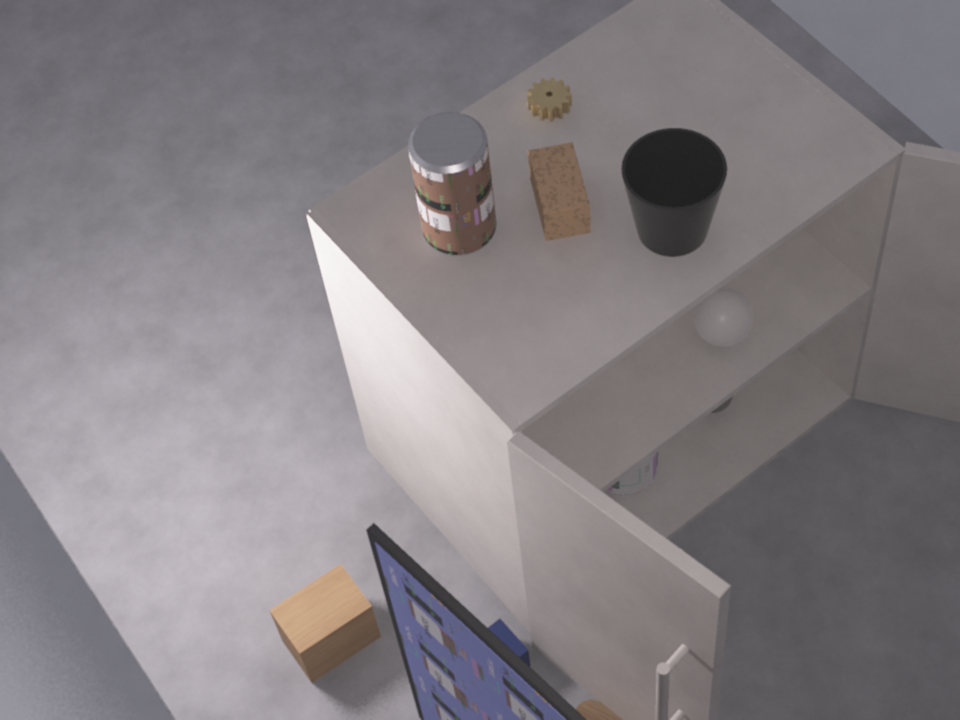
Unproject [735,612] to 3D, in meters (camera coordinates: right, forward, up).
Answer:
(0.262, 1.779, -0.259)

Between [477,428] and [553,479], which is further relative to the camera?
[477,428]

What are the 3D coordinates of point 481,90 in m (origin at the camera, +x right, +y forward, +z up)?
(0.002, 2.190, 0.340)

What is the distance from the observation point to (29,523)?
8.534ft

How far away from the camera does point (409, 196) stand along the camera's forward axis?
1.565 meters

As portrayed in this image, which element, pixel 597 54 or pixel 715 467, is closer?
pixel 597 54

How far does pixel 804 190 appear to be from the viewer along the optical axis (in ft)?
5.038

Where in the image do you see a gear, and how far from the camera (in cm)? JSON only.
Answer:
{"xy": [549, 99], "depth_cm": 159.6}

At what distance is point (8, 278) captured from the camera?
208.4 centimetres

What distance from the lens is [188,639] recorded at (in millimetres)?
1809

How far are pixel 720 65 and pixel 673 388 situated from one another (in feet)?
1.017

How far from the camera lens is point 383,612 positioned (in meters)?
1.809

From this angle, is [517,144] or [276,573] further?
[276,573]

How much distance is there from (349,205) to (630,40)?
31.9cm

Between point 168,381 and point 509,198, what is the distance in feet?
1.970

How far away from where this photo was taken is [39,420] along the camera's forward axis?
197.1cm

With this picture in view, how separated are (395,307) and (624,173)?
22.8 cm

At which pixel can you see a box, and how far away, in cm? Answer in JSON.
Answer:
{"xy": [559, 191], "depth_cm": 150.5}

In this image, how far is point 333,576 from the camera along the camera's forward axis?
1.751 meters
